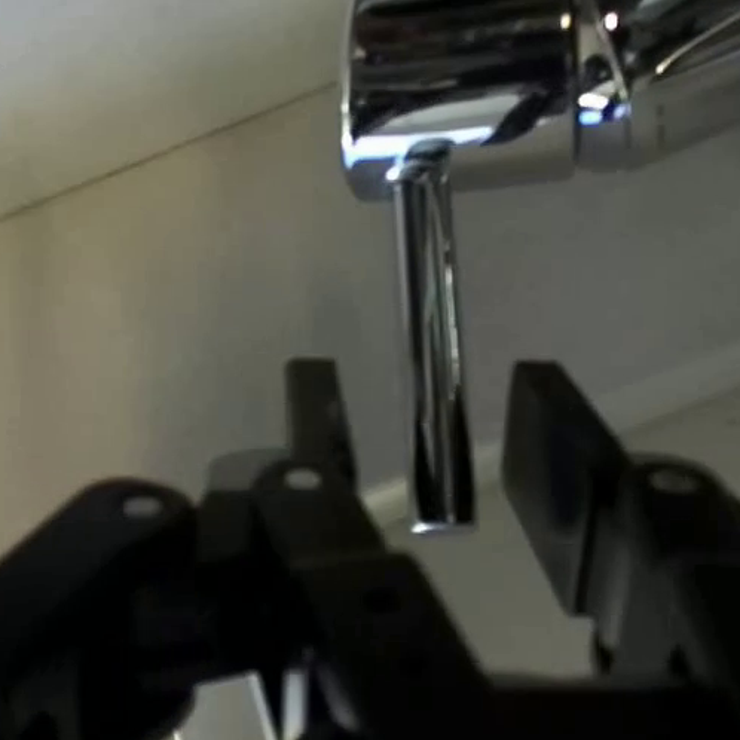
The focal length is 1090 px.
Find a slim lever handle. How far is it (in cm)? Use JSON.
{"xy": [419, 182], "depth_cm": 17.5}
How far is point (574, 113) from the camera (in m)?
0.169
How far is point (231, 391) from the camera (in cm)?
23.0
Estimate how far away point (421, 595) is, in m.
0.098
